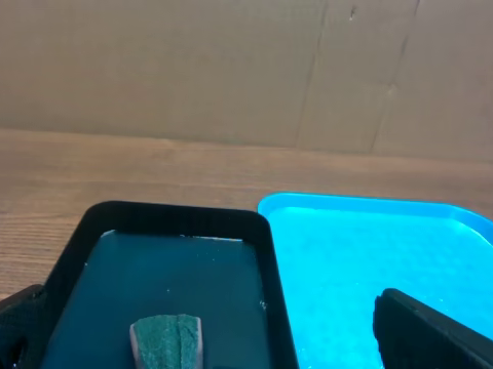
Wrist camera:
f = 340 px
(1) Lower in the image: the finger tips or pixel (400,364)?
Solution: pixel (400,364)
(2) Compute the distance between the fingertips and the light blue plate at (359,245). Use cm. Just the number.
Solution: 33.6
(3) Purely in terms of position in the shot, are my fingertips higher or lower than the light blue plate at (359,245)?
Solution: lower
